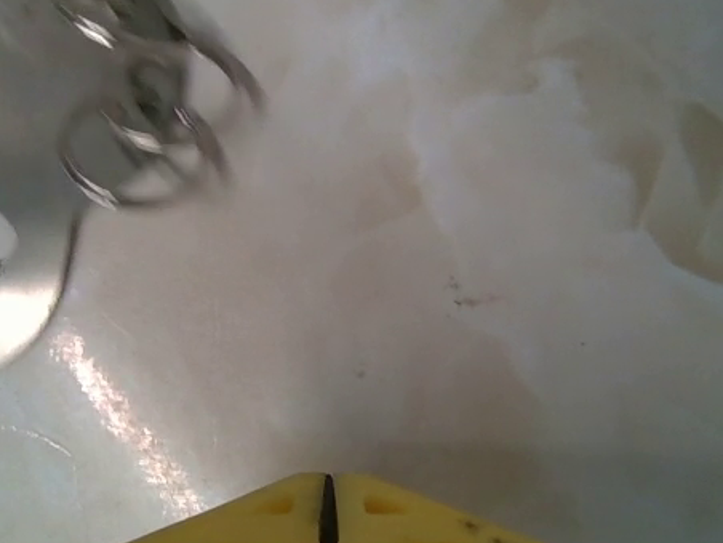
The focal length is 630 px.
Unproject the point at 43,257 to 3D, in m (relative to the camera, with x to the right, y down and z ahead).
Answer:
(-0.056, -0.003, 0.108)

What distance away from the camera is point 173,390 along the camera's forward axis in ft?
0.346

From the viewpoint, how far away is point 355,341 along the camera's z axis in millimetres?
103

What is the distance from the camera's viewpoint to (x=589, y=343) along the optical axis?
0.100 meters

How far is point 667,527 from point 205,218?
8.8 cm

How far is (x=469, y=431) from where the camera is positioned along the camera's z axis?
101 millimetres

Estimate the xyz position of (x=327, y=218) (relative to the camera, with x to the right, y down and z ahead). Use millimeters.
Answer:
(-6, -9, 104)

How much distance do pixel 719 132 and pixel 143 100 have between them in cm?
9.4

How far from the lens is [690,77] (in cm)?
10.0

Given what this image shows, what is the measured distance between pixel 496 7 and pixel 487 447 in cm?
7.1

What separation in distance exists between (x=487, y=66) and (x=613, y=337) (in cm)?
4.7

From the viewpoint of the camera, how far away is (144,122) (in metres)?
0.107

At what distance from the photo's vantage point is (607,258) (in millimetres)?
100

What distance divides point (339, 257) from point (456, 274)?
0.063ft

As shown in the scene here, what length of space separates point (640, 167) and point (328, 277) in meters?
0.052

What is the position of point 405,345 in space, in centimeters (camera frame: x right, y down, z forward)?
(0.7, 1.2, 10.2)

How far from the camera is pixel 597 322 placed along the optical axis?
0.100m

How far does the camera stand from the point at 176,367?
10.6cm
